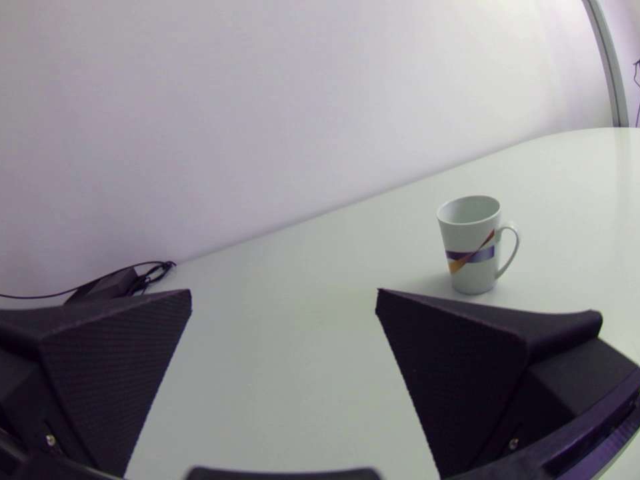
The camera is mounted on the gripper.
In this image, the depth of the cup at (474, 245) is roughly 11.9 inches.
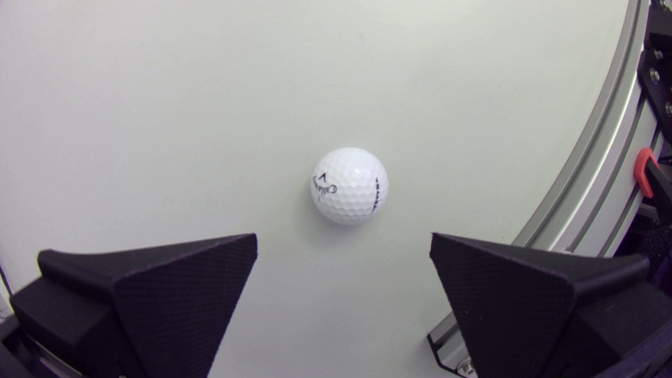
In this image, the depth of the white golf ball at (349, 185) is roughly 5.7 inches.
